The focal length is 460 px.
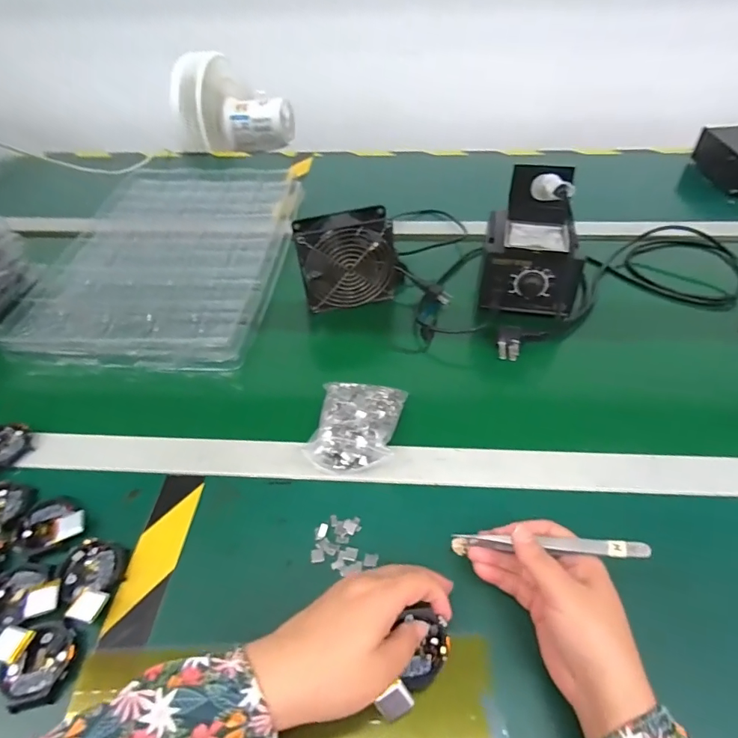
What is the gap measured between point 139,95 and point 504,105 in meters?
1.351

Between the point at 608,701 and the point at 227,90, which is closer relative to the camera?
the point at 608,701

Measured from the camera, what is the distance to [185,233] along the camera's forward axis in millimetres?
747

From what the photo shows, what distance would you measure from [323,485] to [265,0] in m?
1.920

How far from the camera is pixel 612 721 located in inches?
10.32

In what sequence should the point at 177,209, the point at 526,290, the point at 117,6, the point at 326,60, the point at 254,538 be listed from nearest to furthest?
the point at 254,538, the point at 526,290, the point at 177,209, the point at 117,6, the point at 326,60

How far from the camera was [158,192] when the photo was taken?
2.738 ft

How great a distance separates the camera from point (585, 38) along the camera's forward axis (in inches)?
58.26

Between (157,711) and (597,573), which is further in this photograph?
(597,573)

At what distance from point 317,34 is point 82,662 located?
6.649 feet

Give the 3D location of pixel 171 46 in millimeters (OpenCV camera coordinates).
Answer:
(-709, -1158, 1636)

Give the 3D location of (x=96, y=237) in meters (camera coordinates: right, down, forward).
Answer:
(-0.444, -0.214, 0.741)

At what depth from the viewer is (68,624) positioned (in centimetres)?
34.7

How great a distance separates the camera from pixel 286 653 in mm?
255

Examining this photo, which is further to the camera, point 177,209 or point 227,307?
point 177,209

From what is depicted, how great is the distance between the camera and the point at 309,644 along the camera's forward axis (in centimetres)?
25.8

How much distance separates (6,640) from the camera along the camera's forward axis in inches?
13.46

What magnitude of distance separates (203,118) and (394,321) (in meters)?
0.792

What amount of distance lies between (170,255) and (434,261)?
0.425 metres

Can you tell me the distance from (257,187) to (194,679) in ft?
2.628

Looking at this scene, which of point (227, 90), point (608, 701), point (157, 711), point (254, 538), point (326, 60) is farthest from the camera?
point (326, 60)

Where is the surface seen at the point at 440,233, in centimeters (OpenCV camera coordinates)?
(12.1, -23.1, 77.3)

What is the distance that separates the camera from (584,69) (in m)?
1.526
